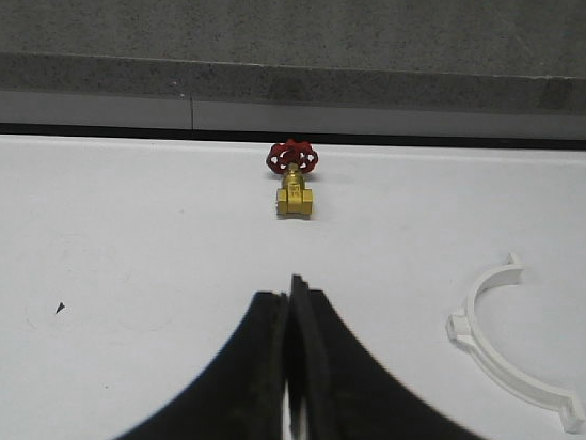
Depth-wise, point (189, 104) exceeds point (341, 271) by 9.9 centimeters.
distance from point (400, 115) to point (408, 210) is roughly 12.1 centimeters
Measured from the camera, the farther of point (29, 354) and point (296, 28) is point (296, 28).
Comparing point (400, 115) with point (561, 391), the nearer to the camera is point (561, 391).
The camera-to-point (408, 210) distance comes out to 52.0 centimeters.
